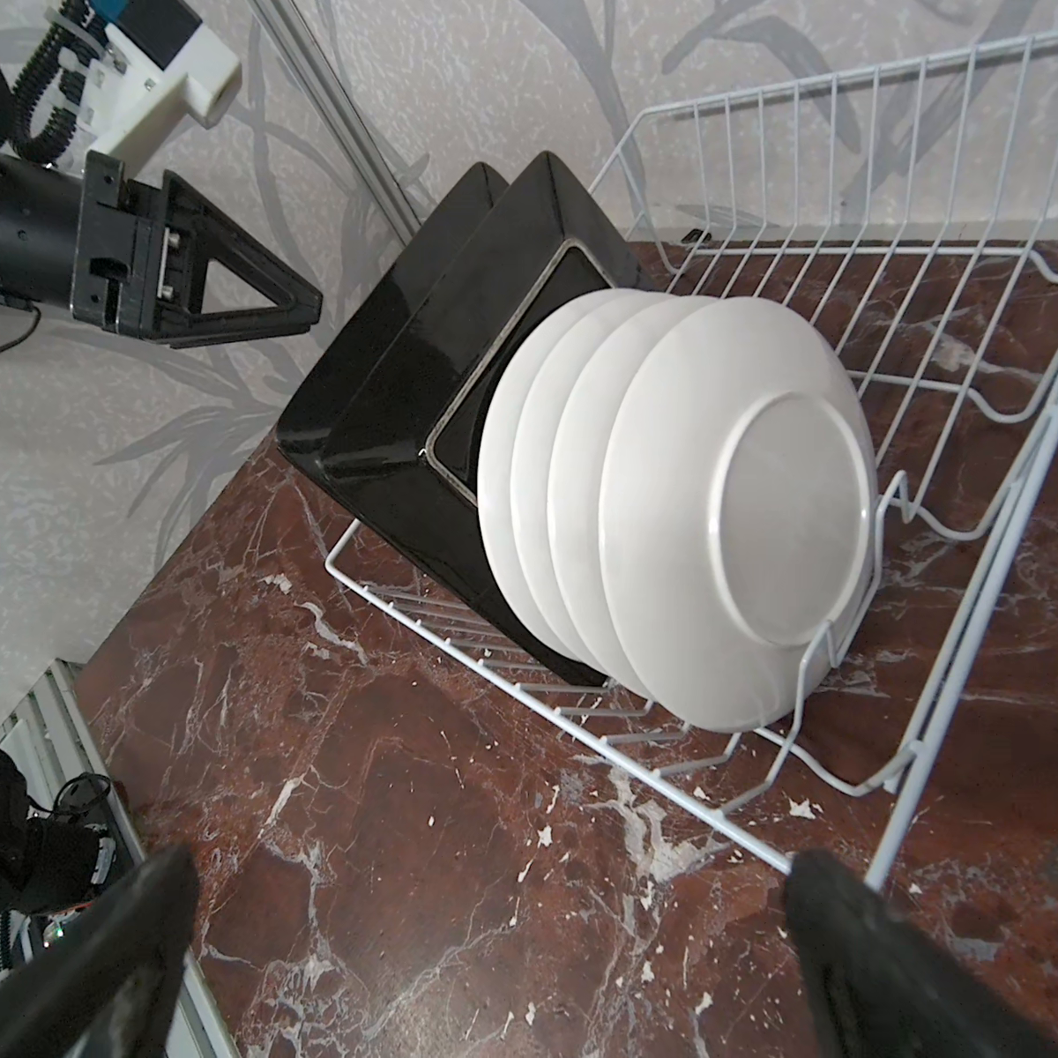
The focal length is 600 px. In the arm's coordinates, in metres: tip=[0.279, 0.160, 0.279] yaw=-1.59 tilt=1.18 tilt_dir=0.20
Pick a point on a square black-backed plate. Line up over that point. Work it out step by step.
Square black-backed plate: at (547, 251)
Where the gripper would land: (736, 970)
Offset right in the picture ≈ 0.006 m (measured in the arm's xy plane; from this camera angle, the point appears left of the landing spot)
Offset up in the picture ≈ 0.285 m
Picture right, in the arm's axes = (cos(yaw), sin(yaw)) = (cos(-1.59), sin(-1.59)) = (-0.019, -1.000)
Picture up, in the arm's axes = (-sin(yaw), cos(yaw)) = (1.000, -0.019)
Move = offset right × picture right + offset up × picture up = 0.006 × (-0.019, -1.000) + 0.285 × (1.000, -0.019) = (0.285, -0.011) m
New position = tip + move = (0.279, 0.160) + (0.285, -0.011) = (0.564, 0.149) m
Distance to move = √(0.285² + (-0.011)²) = 0.285 m
Lined up to begin with (within 0.02 m)? 0.285 ≥ 0.02, so no
